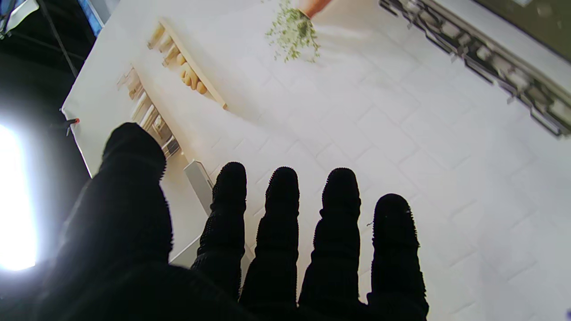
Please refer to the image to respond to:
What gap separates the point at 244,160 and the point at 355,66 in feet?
1.112

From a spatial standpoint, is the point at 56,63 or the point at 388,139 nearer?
the point at 388,139

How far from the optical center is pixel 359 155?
0.493 m

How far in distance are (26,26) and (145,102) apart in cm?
465.1

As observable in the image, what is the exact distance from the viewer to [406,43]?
1.532ft

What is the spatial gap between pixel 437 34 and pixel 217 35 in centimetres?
55.7

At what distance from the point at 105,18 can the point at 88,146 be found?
1.505m

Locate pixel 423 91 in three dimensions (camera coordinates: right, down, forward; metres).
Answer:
(0.272, -0.143, 0.447)

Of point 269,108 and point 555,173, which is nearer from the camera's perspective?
point 555,173

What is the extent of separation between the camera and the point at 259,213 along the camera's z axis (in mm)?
600

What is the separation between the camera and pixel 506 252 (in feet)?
1.226

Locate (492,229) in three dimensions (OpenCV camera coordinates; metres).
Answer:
(0.347, 0.098, 0.384)

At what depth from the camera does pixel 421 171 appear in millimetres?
439

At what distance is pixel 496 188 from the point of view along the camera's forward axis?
1.269 feet

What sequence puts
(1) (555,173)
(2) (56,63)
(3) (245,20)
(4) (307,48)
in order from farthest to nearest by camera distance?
(2) (56,63) → (3) (245,20) → (4) (307,48) → (1) (555,173)

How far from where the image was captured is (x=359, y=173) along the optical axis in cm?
49.0

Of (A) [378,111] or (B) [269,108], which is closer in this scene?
(A) [378,111]

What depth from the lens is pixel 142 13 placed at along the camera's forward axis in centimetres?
89.6

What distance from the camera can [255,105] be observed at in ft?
2.058

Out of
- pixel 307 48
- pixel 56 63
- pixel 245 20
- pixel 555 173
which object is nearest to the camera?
pixel 555 173

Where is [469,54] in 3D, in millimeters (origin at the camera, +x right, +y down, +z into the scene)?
(335, -198, 415)

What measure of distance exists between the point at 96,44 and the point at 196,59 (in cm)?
63.7

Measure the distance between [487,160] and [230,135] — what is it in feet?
1.791
